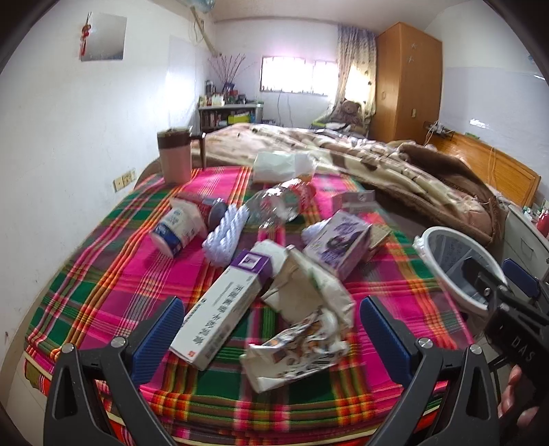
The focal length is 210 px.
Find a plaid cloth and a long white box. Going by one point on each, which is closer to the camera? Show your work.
Plaid cloth: pixel (102, 274), depth ≈ 21.6 cm
Long white box: pixel (223, 308), depth ≈ 17.1 cm
Comparison: 17.1 < 21.6
Answer: long white box
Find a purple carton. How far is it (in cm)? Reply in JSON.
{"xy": [339, 243], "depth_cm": 22.5}
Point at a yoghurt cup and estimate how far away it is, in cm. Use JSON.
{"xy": [178, 230], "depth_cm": 24.7}
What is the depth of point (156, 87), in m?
1.229
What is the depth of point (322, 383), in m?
0.140
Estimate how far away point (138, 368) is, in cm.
5.6
